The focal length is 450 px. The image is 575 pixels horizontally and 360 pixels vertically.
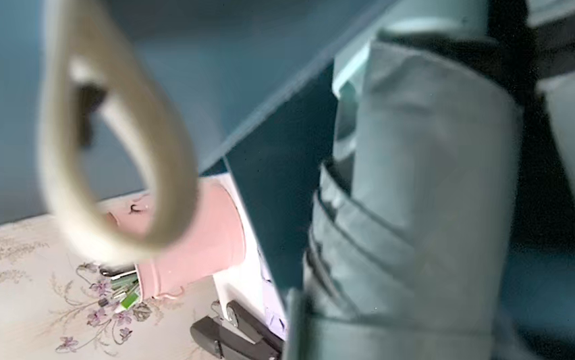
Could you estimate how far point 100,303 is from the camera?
0.623m

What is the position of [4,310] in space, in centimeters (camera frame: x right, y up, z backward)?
(-33.3, -15.0, -57.9)

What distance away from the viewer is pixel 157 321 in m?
0.650

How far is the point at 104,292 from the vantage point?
626mm

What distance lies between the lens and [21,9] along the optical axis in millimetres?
61

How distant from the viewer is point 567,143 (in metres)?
0.076

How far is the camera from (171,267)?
1.549ft

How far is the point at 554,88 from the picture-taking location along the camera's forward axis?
0.251 ft

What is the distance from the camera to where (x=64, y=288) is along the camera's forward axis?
23.91 inches

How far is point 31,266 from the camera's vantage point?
23.47 inches
